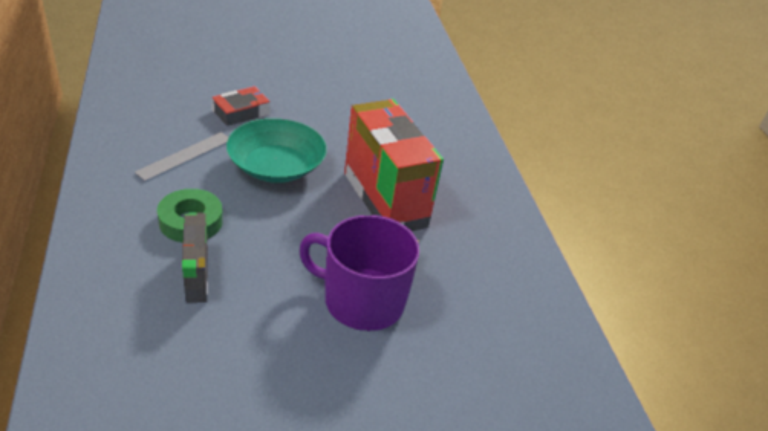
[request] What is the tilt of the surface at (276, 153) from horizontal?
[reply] 1 degree
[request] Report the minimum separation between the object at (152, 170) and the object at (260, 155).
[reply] 3 cm
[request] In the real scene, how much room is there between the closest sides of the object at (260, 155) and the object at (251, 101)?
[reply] 5 cm
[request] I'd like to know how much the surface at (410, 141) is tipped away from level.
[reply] 0 degrees
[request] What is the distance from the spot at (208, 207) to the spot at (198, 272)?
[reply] 12 cm
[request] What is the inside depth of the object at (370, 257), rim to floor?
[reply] 7 cm
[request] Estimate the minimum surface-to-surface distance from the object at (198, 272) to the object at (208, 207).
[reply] 1 cm
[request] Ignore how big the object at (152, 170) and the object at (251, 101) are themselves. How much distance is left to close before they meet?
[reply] 2 cm
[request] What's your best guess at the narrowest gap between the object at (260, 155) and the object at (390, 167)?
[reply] 2 cm
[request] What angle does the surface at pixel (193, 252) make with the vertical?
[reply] 90 degrees
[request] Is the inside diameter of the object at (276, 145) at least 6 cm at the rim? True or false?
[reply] true
